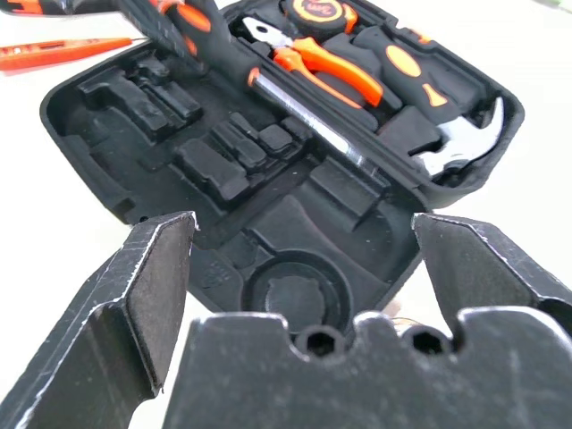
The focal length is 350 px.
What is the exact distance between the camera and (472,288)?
74mm

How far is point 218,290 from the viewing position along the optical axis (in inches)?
7.21

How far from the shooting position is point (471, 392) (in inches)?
1.66

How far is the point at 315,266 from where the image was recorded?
7.83 inches

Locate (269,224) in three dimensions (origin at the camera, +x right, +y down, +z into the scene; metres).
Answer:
(-0.007, 0.007, 0.205)

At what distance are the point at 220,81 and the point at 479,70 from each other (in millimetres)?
218

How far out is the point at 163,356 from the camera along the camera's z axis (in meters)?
0.07

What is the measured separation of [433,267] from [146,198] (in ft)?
0.59

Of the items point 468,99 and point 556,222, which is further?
point 468,99

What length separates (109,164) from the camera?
0.23m

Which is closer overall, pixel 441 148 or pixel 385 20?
pixel 441 148

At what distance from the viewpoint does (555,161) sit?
262mm

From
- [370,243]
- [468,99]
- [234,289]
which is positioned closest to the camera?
[234,289]

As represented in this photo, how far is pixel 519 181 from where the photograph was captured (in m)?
0.25

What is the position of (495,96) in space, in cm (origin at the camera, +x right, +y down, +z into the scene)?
(17.4, -9.5, 28.5)

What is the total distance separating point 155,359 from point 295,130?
0.20 m

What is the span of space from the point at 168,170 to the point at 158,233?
0.549 feet

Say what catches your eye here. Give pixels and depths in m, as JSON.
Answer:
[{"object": "hammer", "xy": [446, 134], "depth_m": 0.259}]
